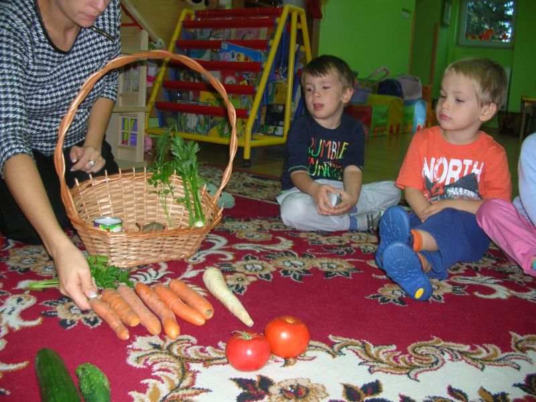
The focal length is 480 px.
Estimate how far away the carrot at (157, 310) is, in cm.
88.8
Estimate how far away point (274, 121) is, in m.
3.055
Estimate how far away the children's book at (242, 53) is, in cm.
279.1
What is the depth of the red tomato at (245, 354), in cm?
72.0
